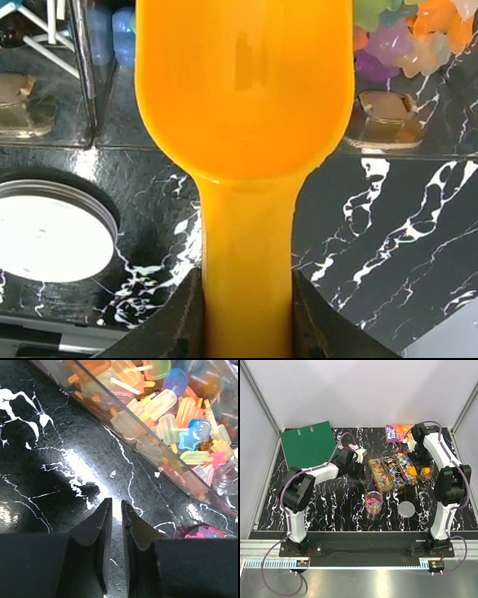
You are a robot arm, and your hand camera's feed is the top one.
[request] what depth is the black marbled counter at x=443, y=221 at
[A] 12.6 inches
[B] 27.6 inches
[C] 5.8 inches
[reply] A
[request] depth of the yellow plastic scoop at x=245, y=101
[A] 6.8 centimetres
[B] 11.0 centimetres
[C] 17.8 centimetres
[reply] B
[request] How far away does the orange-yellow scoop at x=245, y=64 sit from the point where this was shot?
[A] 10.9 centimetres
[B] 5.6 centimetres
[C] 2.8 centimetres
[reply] A
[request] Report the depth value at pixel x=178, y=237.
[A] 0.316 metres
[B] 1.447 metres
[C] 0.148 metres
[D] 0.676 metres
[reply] A
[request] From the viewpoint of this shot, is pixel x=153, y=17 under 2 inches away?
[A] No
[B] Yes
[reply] A
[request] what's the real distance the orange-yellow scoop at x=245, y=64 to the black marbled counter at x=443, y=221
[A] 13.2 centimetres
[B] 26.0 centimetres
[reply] B
